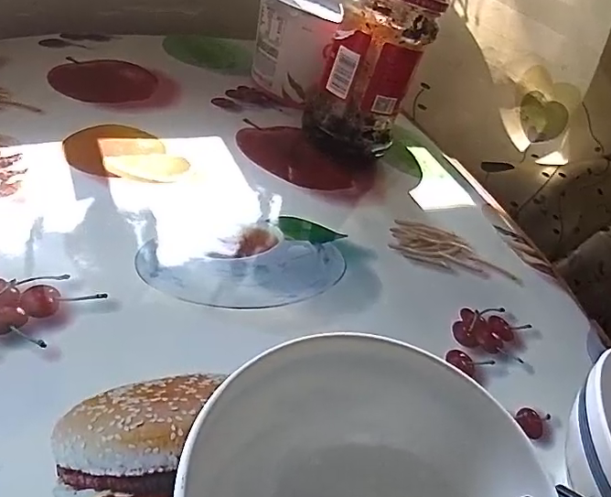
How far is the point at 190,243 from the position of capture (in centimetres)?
27.7

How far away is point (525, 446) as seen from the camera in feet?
0.488

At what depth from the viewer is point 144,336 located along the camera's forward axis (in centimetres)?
22.3

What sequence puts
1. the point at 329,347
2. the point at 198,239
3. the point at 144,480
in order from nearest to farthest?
the point at 329,347
the point at 144,480
the point at 198,239

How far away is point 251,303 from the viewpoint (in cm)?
25.8

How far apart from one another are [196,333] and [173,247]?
0.055 meters

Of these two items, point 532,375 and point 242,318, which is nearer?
point 242,318

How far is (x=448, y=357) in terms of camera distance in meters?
0.277

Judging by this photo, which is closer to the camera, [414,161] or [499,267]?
[499,267]

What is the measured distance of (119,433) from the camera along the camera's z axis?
0.185 metres

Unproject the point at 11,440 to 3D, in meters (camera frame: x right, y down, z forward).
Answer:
(-0.102, 0.064, 0.167)

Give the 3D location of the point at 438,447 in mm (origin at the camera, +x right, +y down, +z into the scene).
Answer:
(41, 56, 155)

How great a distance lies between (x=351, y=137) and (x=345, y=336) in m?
0.256

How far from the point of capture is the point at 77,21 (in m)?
0.480

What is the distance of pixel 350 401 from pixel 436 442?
30mm

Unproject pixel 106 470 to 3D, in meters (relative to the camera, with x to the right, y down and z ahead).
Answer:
(-0.067, 0.075, 0.172)

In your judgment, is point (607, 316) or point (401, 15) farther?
point (607, 316)

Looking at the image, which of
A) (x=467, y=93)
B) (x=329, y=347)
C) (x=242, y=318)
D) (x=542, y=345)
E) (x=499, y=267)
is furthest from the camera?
(x=467, y=93)

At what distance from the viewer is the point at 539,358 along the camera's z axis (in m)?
0.306

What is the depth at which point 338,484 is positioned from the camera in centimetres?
14.5

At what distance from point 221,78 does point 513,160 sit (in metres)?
0.300

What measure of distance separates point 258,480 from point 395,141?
370 mm

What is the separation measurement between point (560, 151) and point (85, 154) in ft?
1.470
